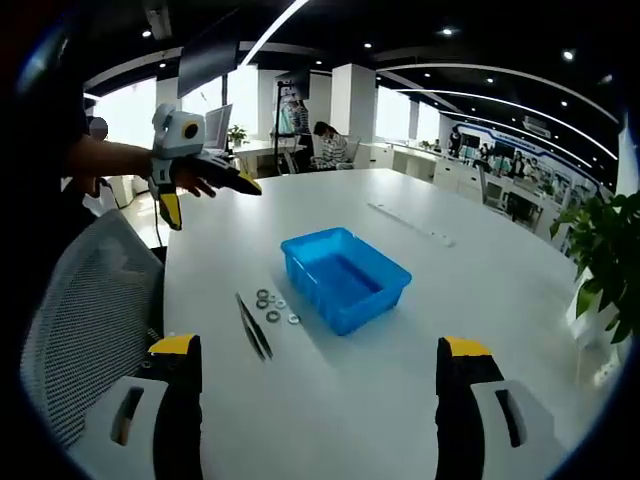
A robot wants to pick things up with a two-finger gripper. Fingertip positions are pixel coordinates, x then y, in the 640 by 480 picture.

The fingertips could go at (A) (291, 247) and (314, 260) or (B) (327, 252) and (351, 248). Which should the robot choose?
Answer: A

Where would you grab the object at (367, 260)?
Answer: [[291, 298], [323, 281]]

